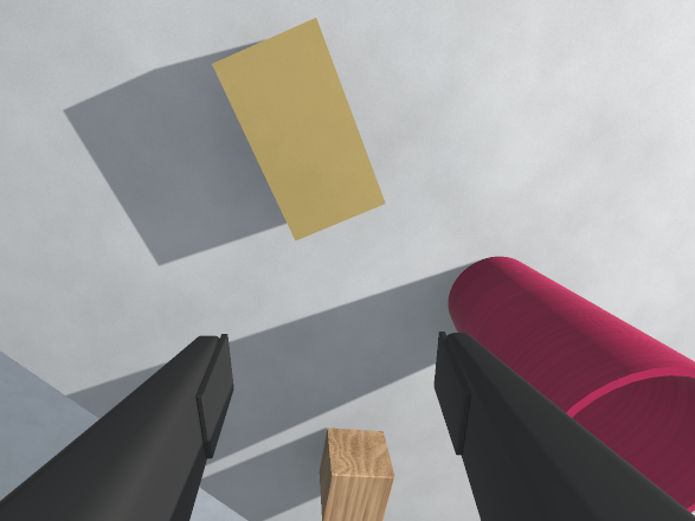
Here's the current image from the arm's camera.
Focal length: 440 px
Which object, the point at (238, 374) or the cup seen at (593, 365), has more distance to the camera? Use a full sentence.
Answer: Of the point at (238, 374) and the cup seen at (593, 365), the one with the larger depth is the point at (238, 374).
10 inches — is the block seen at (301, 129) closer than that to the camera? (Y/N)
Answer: Y
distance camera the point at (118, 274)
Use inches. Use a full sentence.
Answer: The point at (118, 274) is at a depth of 8.4 inches.
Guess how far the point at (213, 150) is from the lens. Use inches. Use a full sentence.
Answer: The point at (213, 150) is at a depth of 7.7 inches.
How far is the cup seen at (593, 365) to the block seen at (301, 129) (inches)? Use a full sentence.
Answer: Between the cup seen at (593, 365) and the block seen at (301, 129), the distance is 5.0 inches.
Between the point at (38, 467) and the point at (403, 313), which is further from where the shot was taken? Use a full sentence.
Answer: Seen from the camera, of the point at (403, 313) and the point at (38, 467) the further one is the point at (38, 467).
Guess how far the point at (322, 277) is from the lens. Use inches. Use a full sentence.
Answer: As far as I can tell, the point at (322, 277) is 8.8 inches from the camera.
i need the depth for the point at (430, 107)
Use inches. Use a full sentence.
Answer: From the lens, the point at (430, 107) is about 7.8 inches away.
